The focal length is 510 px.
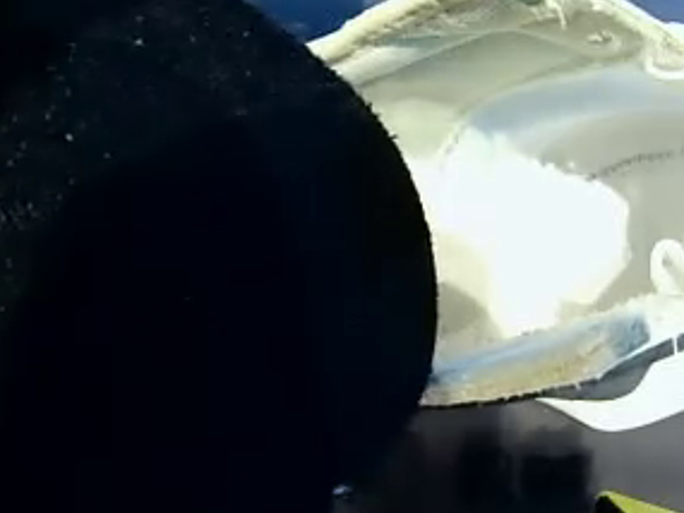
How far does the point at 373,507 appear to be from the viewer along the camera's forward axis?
0.524 ft

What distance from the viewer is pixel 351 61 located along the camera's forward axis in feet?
0.32

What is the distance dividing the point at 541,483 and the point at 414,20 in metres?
0.15

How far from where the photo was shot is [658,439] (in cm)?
15.3

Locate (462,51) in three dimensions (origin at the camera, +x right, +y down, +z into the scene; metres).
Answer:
(0.023, -0.042, 0.094)

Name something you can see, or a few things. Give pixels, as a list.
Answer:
- white shoe (553, 214)
- black insole (15, 444)

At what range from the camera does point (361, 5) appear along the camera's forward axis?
0.692 ft

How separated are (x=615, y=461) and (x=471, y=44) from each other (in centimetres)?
15.1

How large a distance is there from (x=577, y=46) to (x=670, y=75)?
2.1 centimetres

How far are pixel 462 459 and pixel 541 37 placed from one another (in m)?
0.14

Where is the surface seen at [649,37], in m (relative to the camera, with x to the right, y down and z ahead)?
(0.055, -0.043, 0.075)

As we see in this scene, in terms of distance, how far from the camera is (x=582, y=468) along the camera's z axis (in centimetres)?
15.5

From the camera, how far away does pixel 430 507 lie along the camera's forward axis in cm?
15.8

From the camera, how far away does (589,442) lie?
157mm

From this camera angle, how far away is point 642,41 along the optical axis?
0.251 ft
